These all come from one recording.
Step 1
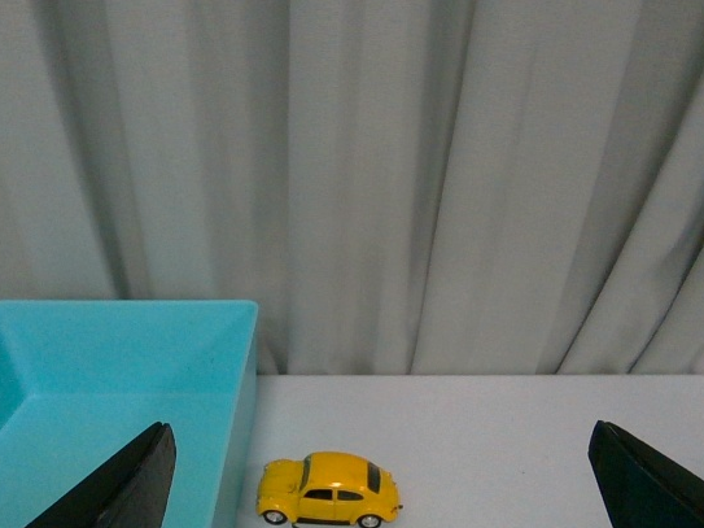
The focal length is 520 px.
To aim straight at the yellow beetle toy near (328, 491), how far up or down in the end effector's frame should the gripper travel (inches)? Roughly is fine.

Down 9 in

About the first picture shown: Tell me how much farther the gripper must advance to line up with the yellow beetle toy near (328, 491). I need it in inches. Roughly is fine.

7 in

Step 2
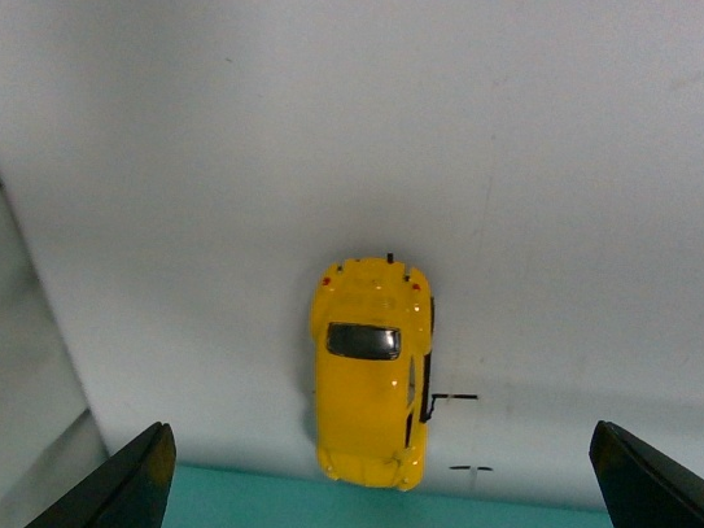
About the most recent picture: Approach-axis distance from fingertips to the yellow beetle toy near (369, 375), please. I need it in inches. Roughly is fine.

3 in

